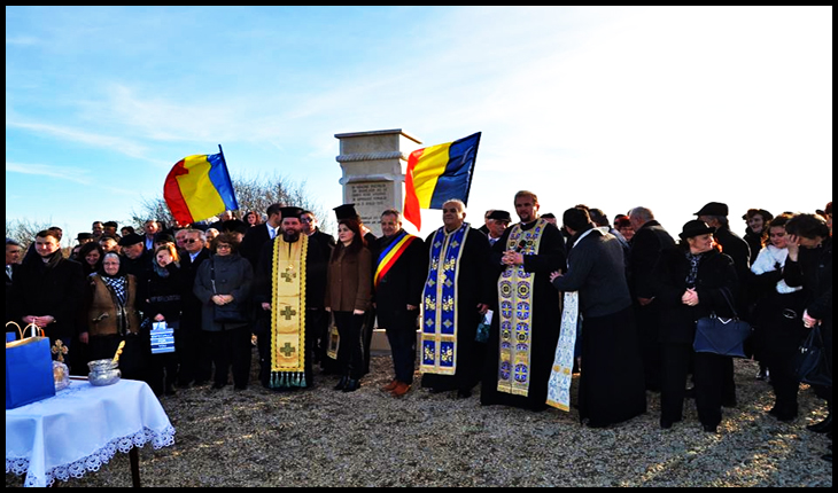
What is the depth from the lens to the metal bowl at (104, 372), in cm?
405.1
